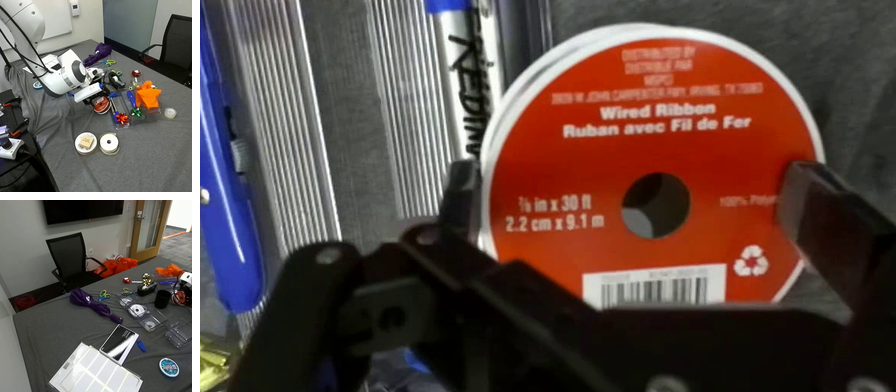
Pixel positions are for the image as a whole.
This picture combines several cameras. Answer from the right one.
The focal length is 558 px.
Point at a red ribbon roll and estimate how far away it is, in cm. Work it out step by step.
Pixel: (576, 163)
Edge pixels: (482, 161), (784, 168)
Size in pixels = sqrt((784 - 482)^2 + (168 - 161)^2) = 302 px
True size: about 8.5 cm
Depth = focal length * true size / size in pixels = 558 * 8.5 / 302 = 15.7 cm
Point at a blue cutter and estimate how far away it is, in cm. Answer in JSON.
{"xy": [207, 149], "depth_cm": 22.2}
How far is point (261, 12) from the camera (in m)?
0.22
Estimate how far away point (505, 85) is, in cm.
18.9
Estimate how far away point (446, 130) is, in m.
0.21
